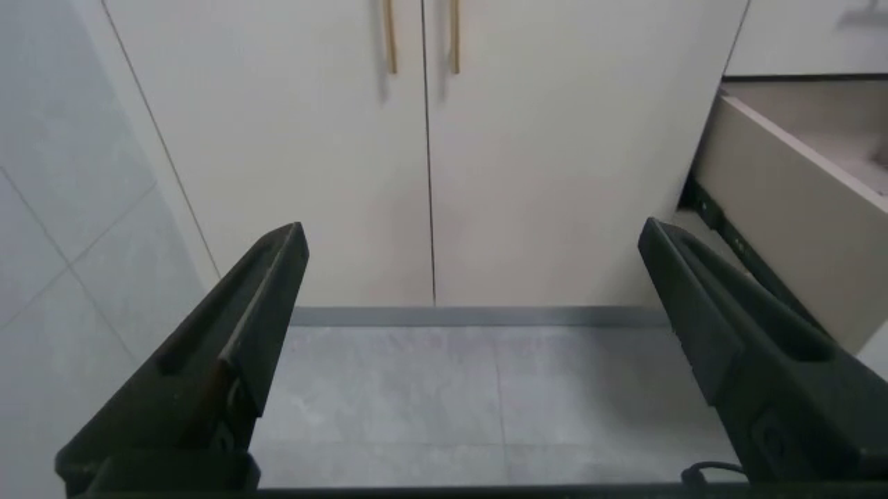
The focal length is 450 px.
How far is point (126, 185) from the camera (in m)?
0.643
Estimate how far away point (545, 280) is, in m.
0.867
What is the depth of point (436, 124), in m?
0.658
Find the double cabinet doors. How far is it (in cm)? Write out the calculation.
Pixel: (555, 153)
Edge pixels: (169, 153), (693, 153)
Size in the image = 693 − 169 = 524 px
True size ≈ 80.3 cm
Depth = focal length × true size ÷ size in the image = 450 × 80.3 ÷ 524 = 69.0 cm
